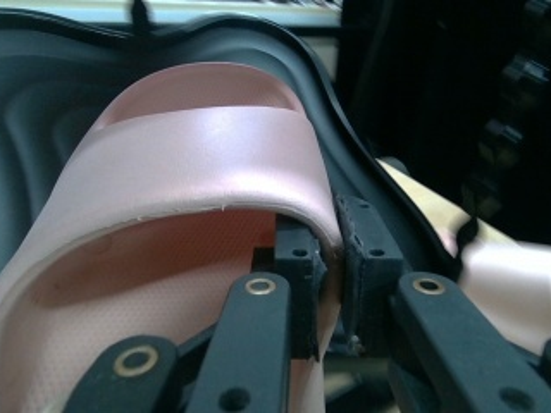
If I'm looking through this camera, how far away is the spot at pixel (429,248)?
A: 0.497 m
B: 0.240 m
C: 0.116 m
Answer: B
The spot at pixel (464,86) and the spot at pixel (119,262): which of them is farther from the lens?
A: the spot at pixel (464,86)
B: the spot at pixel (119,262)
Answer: A
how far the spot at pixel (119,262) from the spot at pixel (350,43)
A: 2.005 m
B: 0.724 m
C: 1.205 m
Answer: C
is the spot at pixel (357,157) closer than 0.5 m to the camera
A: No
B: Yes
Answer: B
